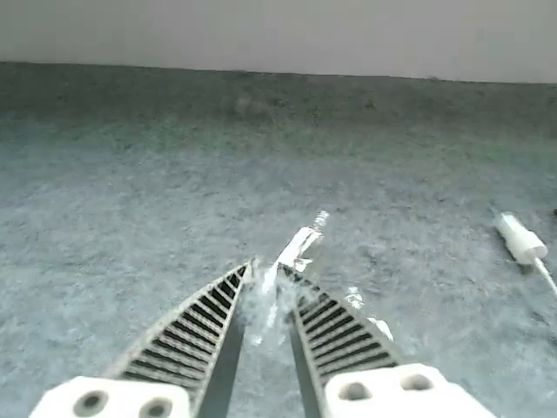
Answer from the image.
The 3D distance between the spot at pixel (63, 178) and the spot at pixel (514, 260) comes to 0.392 m.
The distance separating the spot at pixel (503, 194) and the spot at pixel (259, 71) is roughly 0.308 m.
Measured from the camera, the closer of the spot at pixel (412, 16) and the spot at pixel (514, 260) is the spot at pixel (514, 260).
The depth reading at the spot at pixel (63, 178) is 0.356 m.
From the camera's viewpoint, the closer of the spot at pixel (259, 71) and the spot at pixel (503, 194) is the spot at pixel (503, 194).
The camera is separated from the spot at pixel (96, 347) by 0.257 m.
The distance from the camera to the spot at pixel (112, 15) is 0.442 m.
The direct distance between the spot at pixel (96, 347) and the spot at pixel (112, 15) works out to 0.365 m.
